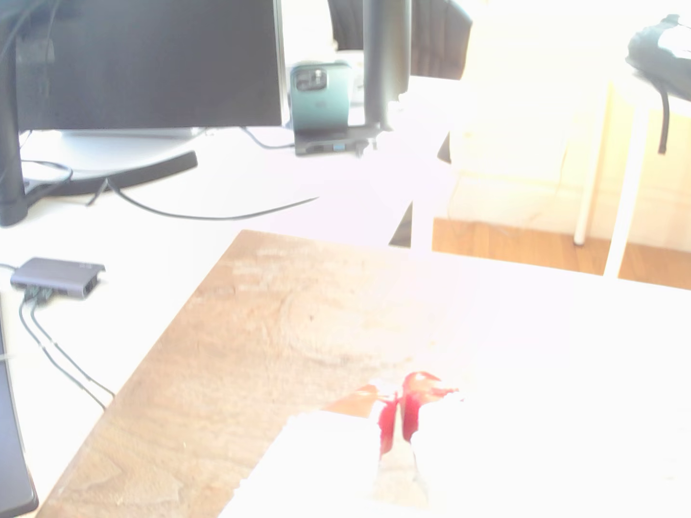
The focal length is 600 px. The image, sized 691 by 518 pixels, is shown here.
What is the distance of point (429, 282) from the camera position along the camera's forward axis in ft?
1.61

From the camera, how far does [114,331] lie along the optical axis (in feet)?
1.48

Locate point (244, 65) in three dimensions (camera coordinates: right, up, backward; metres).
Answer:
(-0.099, 0.190, -0.546)

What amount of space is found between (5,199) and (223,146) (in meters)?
0.30

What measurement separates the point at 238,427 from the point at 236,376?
1.86 inches

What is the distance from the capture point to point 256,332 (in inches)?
17.41

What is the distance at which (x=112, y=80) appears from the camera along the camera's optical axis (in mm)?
574

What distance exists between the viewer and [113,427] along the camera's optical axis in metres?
0.36

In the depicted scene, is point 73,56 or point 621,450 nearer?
point 621,450

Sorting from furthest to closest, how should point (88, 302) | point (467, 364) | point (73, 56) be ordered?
point (73, 56) → point (88, 302) → point (467, 364)

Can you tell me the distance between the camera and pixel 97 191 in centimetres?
65.6

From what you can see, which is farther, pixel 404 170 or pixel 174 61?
pixel 404 170

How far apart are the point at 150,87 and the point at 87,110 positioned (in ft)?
0.31

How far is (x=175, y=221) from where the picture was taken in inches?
23.23

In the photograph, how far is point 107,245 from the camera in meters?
0.56

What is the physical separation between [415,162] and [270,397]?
15.12 inches

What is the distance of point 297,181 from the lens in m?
0.65

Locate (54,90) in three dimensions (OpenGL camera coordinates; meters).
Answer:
(-0.341, 0.200, -0.591)

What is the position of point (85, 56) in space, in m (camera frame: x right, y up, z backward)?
(-0.288, 0.227, -0.562)

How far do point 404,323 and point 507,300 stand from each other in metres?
0.09

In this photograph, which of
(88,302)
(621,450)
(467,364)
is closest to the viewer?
(621,450)

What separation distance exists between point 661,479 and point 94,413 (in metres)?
0.39

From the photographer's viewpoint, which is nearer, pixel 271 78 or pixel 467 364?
pixel 467 364
